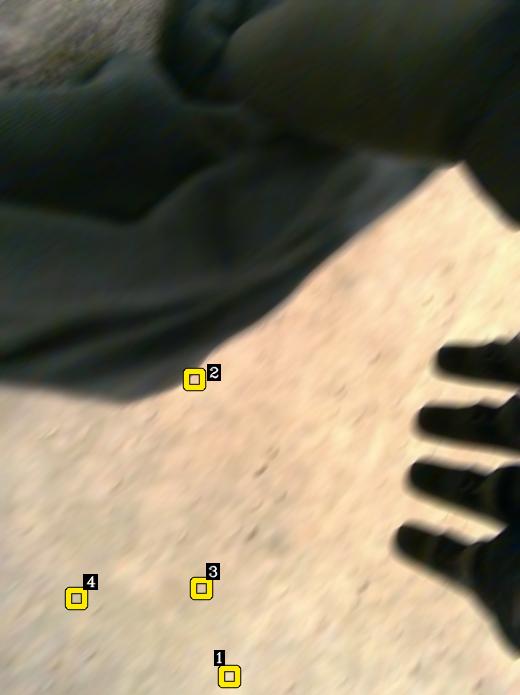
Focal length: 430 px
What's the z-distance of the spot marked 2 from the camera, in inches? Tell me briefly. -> 20.2 in or so.
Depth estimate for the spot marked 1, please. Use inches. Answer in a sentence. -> Its depth is about 19.0 in.
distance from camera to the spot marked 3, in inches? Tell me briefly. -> Around 19.3 in.
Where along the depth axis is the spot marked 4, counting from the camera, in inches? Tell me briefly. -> Close to 19.1 in.
